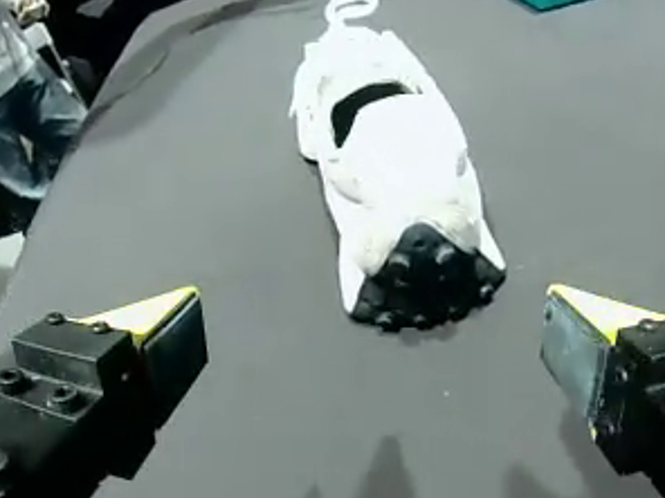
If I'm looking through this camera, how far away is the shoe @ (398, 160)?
about 22 cm
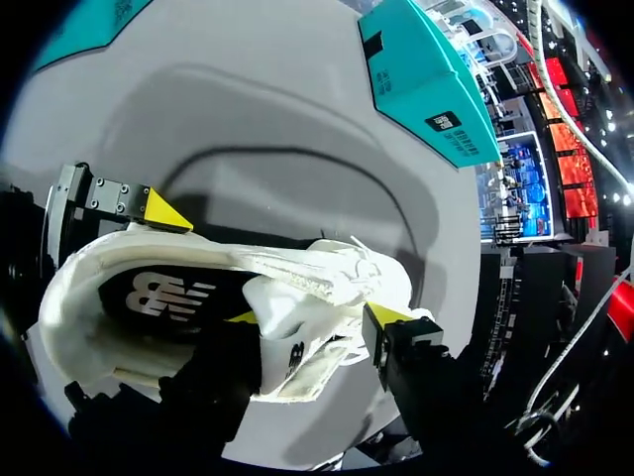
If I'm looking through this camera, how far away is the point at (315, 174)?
about 22 cm
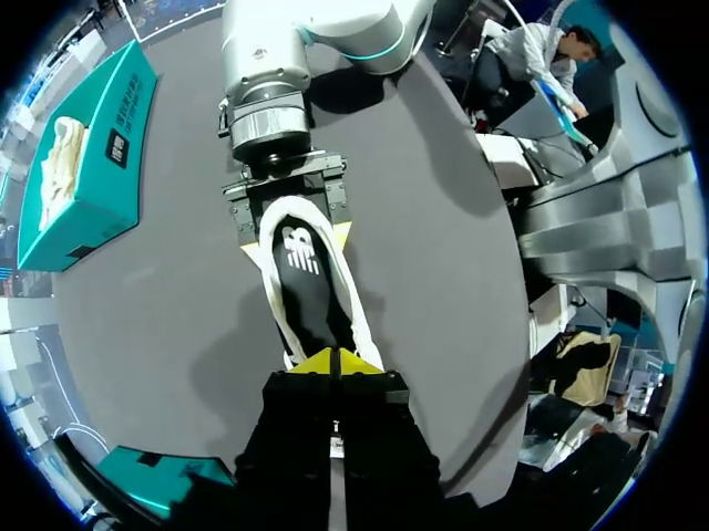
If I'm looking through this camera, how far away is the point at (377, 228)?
about 31 cm
